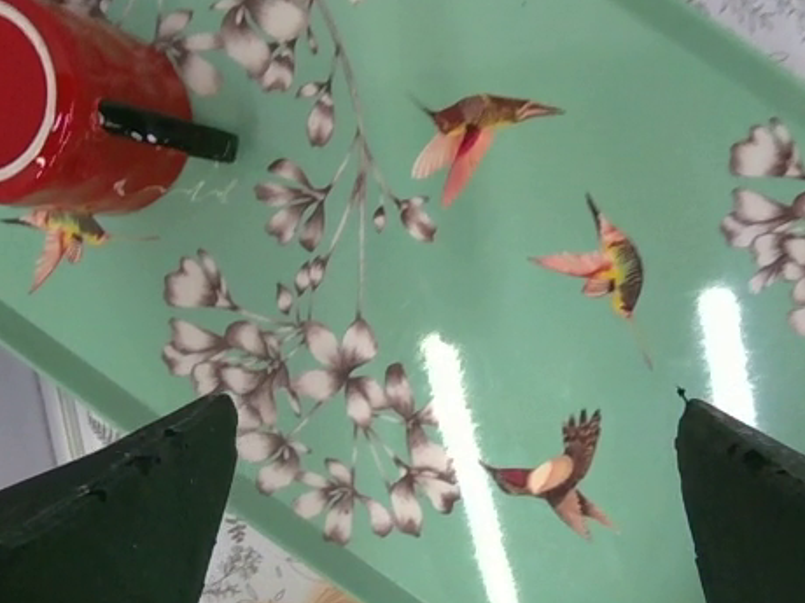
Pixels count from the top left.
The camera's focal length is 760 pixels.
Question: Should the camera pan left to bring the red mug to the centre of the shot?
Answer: Yes.

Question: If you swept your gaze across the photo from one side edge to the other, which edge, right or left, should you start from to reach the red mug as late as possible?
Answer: Right.

